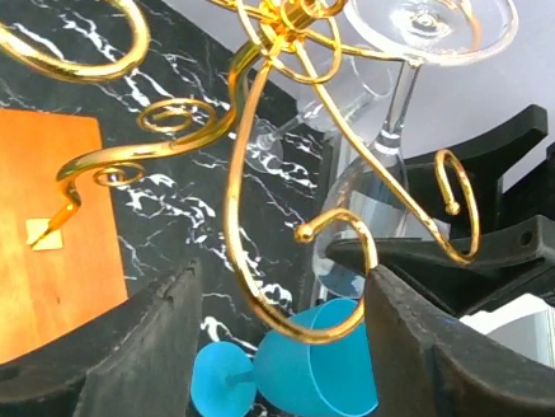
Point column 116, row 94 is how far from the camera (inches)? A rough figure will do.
Its depth is about 21 inches.
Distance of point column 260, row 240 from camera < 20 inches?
No
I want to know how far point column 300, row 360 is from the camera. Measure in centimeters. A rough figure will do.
38 centimeters, roughly.
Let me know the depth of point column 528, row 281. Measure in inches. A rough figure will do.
Point column 528, row 281 sits about 11 inches away.
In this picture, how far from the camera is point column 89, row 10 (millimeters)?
557 millimeters or so.
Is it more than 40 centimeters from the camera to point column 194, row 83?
Yes
